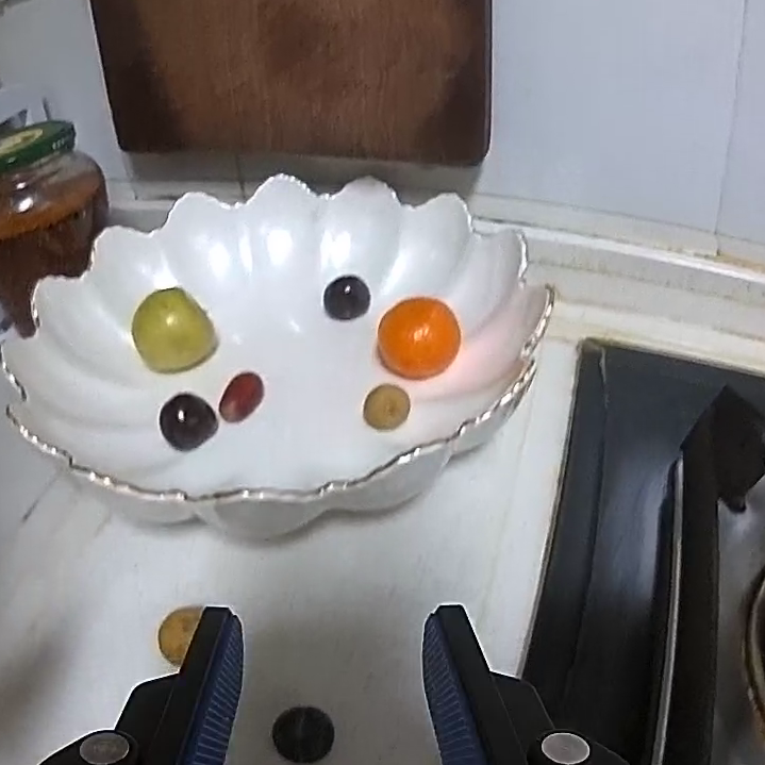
> Can I get the width of the green fruit at (171, 328)?
0.046 m
> Depth to the green fruit at (171, 328), please.
0.356 m
